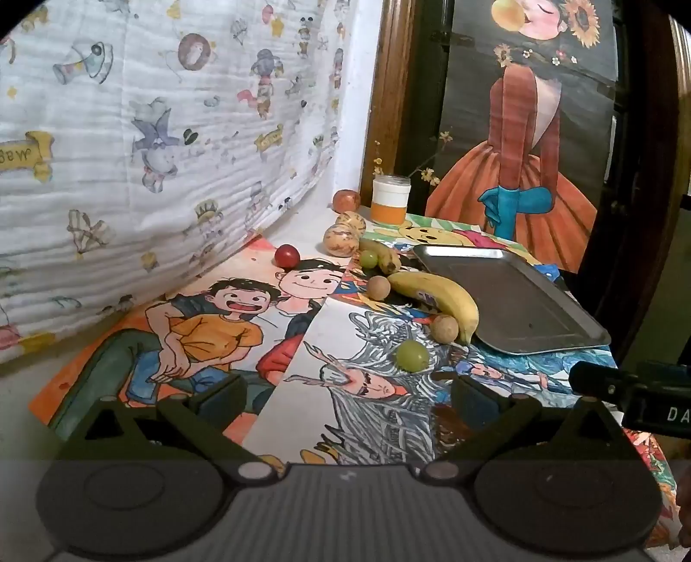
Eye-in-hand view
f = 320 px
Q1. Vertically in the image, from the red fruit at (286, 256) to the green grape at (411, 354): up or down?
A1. Down.

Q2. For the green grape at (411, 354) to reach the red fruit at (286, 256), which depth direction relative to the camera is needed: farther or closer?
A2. Farther.

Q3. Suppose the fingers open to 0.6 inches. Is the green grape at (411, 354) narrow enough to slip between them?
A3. No.

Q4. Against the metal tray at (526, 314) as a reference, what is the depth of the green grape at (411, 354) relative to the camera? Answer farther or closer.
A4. Closer.

